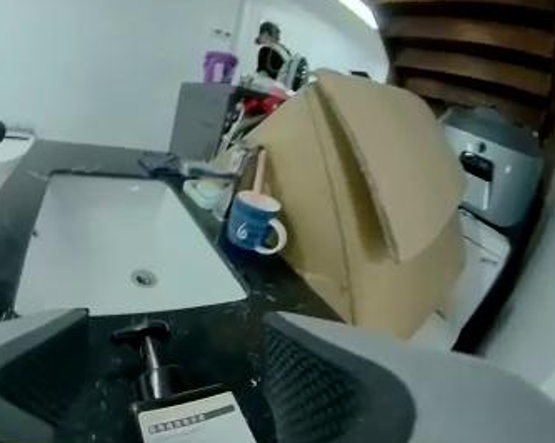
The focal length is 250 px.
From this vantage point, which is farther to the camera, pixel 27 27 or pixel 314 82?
pixel 27 27

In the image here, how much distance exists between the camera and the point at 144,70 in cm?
183.8

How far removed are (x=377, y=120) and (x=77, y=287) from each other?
45.6cm

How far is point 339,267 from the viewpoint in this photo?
384 millimetres

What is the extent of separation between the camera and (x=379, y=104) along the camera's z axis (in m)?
0.393

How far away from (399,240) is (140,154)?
30.20 inches

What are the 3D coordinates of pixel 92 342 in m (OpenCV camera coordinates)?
(-0.162, 0.123, 0.185)

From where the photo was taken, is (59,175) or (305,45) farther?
(305,45)

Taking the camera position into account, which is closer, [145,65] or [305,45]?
[145,65]

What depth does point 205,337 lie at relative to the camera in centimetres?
25.9

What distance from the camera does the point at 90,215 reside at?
362mm

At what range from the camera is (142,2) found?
153.1cm

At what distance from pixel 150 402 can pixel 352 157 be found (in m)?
0.344

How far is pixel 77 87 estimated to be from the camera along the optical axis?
1.526 metres

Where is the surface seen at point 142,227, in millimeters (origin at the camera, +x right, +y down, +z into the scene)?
(-236, 15, 405)

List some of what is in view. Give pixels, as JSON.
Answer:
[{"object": "bottle", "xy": [190, 438]}]

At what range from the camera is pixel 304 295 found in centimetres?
40.3

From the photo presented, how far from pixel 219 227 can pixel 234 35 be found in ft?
8.430
